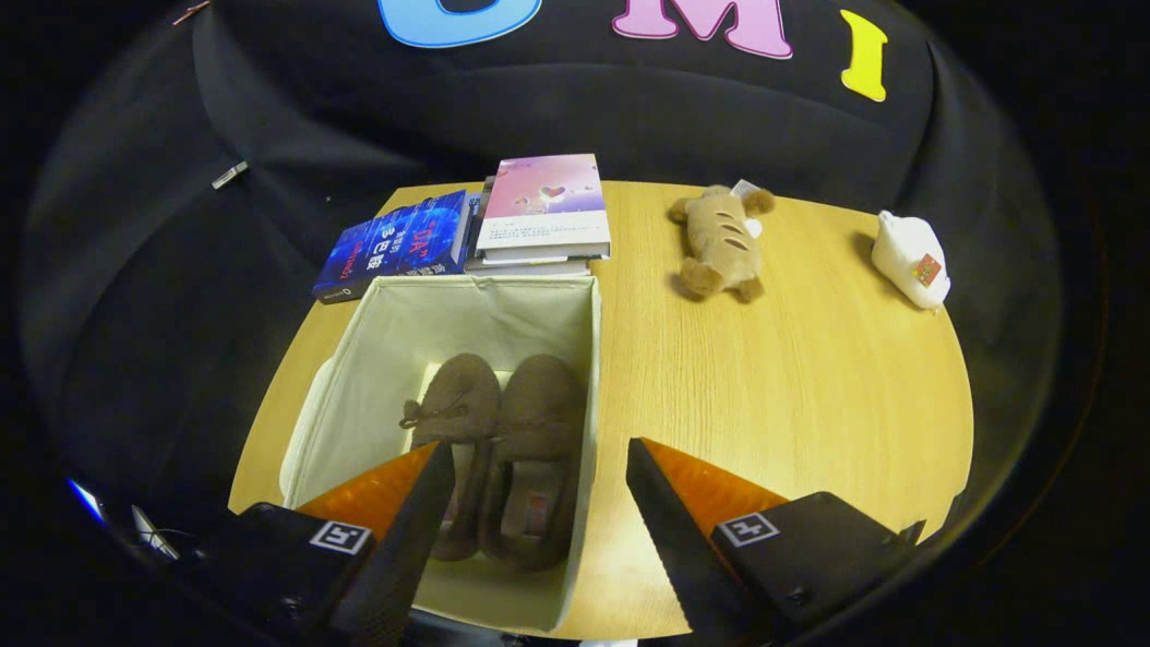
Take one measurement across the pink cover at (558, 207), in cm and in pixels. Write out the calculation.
Actual span ≈ 16.1 cm
Endpoints: (482, 212), (605, 205)
Apparent span = √((605 − 482)² + (212 − 205)²) = 123 px
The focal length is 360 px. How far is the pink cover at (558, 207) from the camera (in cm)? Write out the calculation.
Depth = focal length × actual span / apparent span = 360 × 16.1 / 123 = 47.1 cm
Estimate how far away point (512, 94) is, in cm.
55.7
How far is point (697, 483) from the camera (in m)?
0.101
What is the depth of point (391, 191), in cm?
79.4
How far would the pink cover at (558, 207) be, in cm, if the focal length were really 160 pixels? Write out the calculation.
Depth = focal length × actual span / apparent span = 160 × 16.1 / 123 = 20.9 cm
